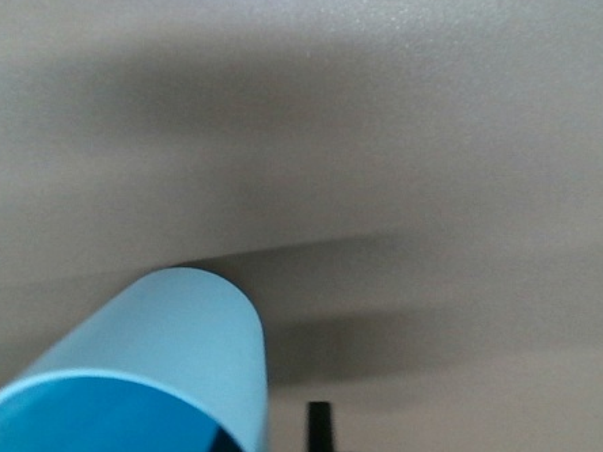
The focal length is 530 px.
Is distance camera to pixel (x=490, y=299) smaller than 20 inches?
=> Yes
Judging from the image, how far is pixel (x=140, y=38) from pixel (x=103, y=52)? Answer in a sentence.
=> The 3D distance between pixel (x=140, y=38) and pixel (x=103, y=52) comes to 0.5 inches.
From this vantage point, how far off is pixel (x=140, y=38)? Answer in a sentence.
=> Pixel (x=140, y=38) lies at roughly 6.7 inches from the camera.
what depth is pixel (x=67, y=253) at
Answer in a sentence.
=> Pixel (x=67, y=253) has a depth from the camera of 7.7 inches.
